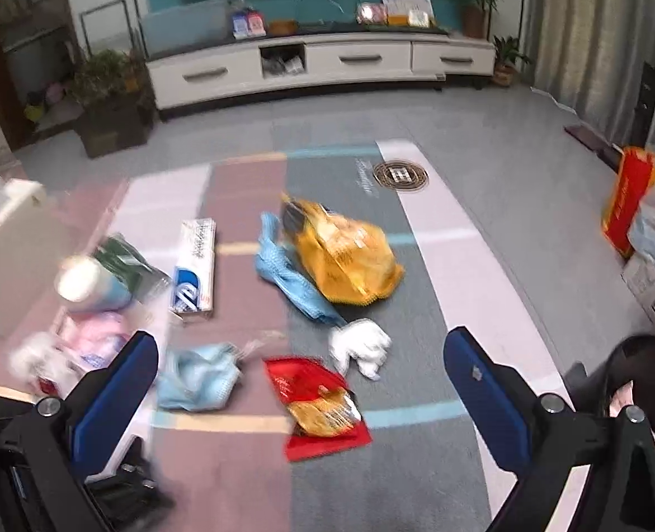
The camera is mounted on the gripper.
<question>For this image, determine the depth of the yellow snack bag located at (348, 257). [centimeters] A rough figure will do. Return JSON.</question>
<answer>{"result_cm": 33}</answer>
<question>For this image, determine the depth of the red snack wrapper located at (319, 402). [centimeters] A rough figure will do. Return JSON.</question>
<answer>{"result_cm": 26}</answer>
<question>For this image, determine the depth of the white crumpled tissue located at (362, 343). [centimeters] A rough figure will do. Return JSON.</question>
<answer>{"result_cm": 29}</answer>
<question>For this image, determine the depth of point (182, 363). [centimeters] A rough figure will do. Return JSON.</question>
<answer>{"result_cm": 26}</answer>
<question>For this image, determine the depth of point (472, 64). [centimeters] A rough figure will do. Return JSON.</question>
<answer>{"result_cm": 175}</answer>
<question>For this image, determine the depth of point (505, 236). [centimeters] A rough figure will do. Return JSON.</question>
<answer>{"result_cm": 101}</answer>
